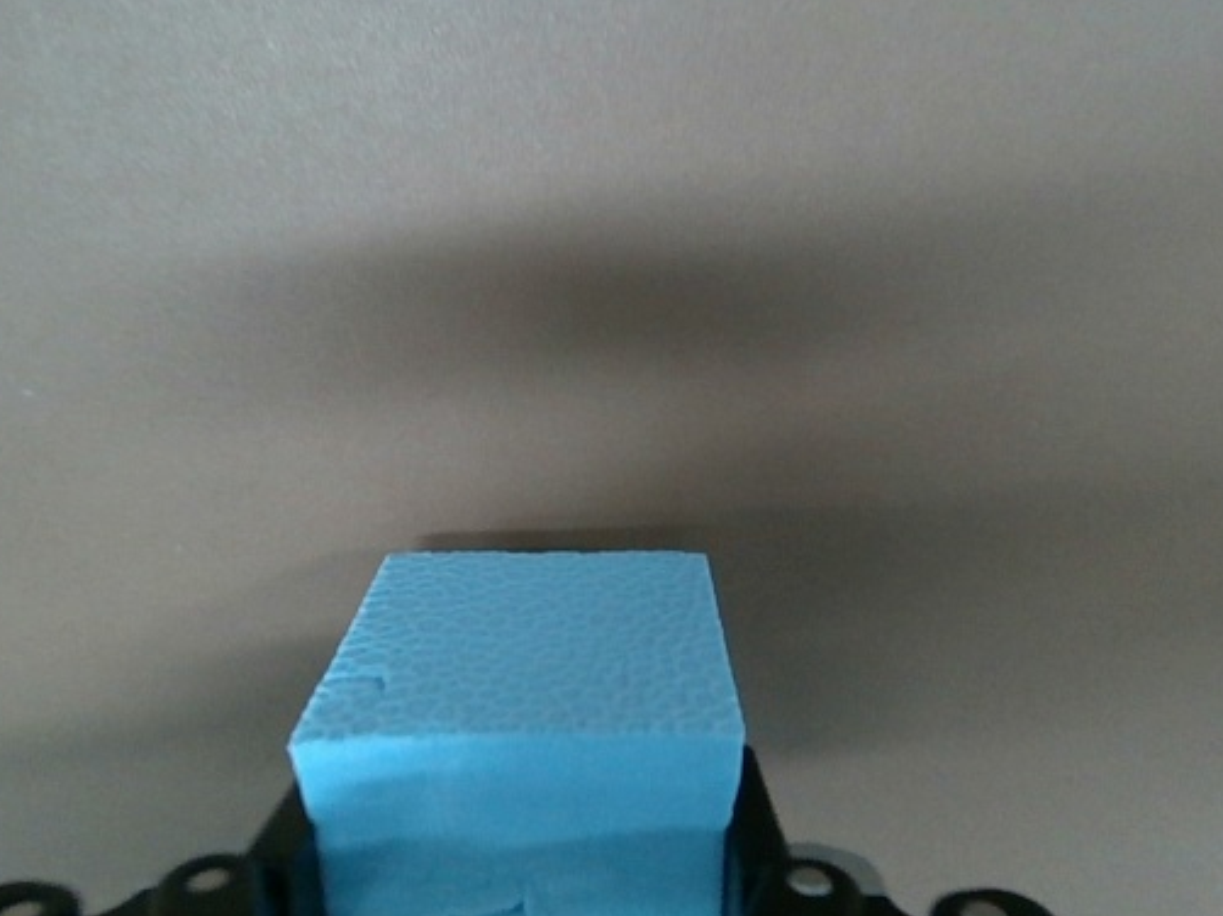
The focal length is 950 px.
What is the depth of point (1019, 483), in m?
0.191
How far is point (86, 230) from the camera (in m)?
0.160
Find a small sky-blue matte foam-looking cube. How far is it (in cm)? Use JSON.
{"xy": [520, 739], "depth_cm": 12.3}
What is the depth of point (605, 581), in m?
0.171
